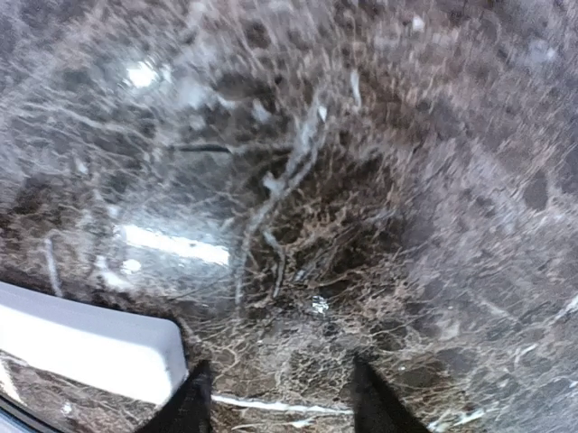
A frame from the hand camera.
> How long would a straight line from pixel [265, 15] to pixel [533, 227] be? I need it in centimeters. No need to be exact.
They're about 13 cm apart.
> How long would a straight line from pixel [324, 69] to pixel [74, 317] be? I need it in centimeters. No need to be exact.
They're about 13 cm apart.
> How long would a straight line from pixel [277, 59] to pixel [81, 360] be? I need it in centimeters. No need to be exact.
They're about 14 cm apart.
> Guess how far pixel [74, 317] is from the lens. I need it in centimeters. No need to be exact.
Somewhere near 10 cm.
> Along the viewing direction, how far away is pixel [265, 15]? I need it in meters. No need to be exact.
The camera is 0.08 m from pixel [265, 15].
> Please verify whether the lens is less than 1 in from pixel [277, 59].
Nope
